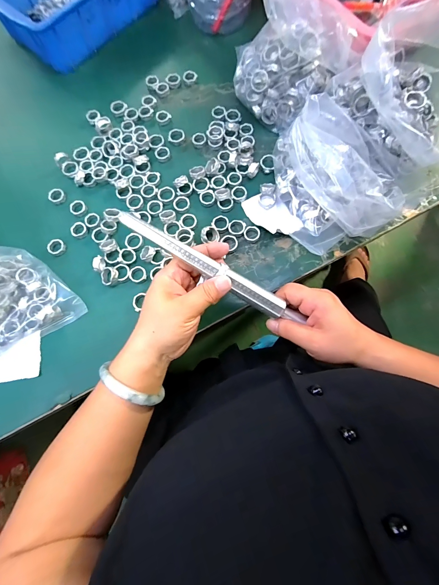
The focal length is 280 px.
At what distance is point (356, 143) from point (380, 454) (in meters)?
0.320

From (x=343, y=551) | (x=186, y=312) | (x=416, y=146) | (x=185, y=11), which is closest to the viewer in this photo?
(x=343, y=551)

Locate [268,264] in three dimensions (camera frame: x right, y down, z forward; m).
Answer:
(0.061, -0.034, 0.345)

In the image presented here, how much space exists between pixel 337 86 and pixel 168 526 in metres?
0.484

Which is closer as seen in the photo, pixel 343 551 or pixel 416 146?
pixel 343 551

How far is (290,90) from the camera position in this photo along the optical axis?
362 millimetres

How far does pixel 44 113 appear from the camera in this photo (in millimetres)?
426

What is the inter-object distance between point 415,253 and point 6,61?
1.313 meters

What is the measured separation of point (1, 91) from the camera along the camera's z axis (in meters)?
0.447

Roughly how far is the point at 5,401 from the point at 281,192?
416 millimetres

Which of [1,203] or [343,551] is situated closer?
[343,551]

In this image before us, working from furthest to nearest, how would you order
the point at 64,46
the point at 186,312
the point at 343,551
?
the point at 64,46 → the point at 186,312 → the point at 343,551

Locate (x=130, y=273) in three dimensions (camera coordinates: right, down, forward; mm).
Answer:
(-112, -24, 346)

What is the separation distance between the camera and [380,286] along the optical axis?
110.9cm

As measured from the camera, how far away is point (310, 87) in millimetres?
350

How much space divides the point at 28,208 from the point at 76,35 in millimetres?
284

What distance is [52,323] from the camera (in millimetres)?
335

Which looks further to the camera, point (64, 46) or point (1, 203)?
point (64, 46)

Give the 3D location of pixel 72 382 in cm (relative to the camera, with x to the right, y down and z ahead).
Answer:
(-17.0, 10.4, 32.0)

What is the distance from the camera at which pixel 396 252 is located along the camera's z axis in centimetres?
108.3

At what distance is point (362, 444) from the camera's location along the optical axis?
171mm

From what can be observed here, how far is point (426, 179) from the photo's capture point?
1.198 feet

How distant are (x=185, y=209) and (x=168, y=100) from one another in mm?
195
